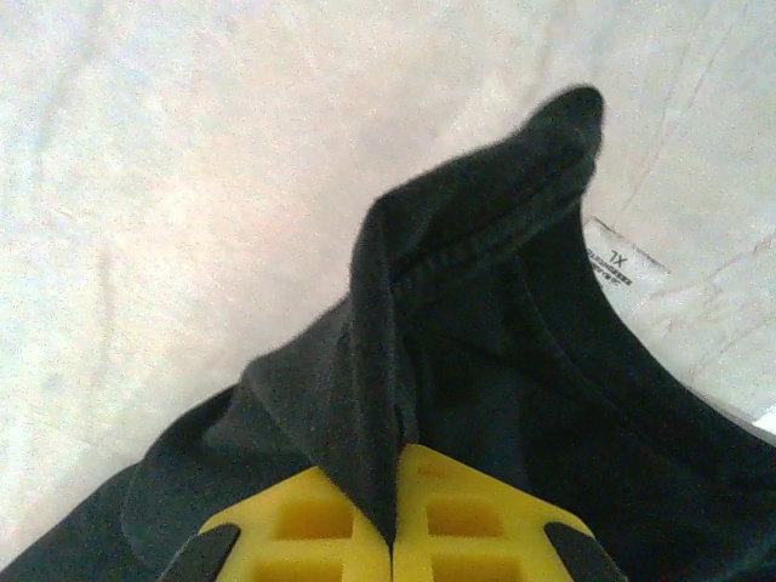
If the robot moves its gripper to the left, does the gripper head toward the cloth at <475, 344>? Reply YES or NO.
NO
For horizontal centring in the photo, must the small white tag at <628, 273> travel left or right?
Left
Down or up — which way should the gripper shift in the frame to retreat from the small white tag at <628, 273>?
Down
